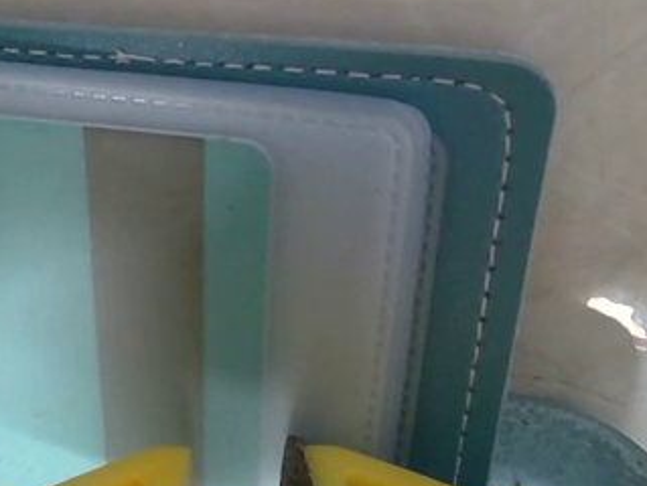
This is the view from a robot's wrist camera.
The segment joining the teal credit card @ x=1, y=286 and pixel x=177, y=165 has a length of 2.8 cm.
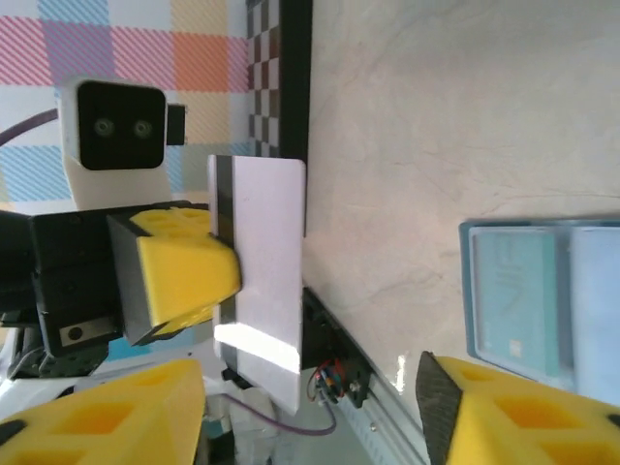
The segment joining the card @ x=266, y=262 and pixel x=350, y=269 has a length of 35.1 cm.
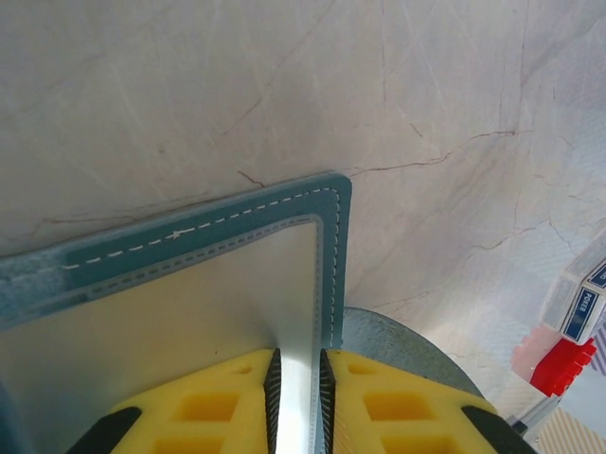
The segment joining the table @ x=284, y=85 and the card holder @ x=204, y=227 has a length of 3.0 cm.
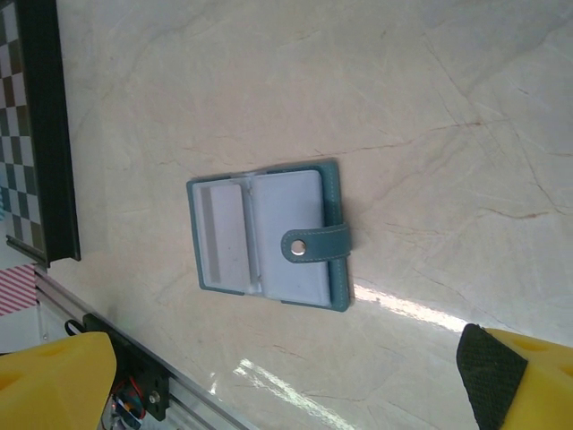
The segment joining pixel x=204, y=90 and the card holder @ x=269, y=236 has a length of 14.2 cm.
